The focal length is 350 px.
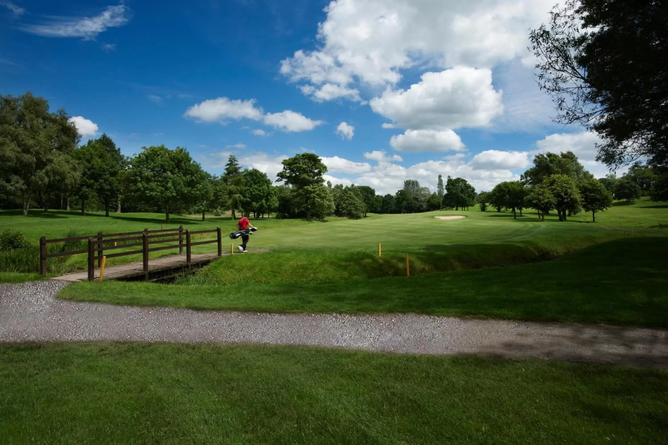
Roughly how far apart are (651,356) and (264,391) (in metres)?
6.16

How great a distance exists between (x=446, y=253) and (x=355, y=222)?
29889 millimetres

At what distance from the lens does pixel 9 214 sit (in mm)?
48750

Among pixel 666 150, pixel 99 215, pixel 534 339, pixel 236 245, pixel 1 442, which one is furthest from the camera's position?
pixel 99 215

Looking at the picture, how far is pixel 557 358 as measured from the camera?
5.63m

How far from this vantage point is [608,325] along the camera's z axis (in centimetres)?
732

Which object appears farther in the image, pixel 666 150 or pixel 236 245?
pixel 236 245

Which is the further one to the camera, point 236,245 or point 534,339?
point 236,245

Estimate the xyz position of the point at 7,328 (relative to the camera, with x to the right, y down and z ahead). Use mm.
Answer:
(-6977, 2254, 7512)

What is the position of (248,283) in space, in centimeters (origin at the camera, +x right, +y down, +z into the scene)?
(-322, 231, 1326)

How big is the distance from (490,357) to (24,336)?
28.8 ft

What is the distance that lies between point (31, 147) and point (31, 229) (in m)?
20.9

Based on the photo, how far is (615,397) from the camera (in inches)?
162

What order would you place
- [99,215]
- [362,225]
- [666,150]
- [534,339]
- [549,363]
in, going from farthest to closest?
[99,215] → [362,225] → [666,150] → [534,339] → [549,363]

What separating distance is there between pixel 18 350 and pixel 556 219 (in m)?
71.7

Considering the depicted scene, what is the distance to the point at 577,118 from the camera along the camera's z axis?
13.0 m

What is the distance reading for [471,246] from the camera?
2327 centimetres

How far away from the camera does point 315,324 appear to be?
775cm

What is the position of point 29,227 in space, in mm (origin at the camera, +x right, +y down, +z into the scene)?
(-28204, 443, 32562)

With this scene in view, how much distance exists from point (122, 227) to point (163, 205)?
45.9ft

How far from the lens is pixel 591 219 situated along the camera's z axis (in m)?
61.2

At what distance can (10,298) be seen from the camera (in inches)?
377

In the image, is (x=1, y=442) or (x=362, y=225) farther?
(x=362, y=225)
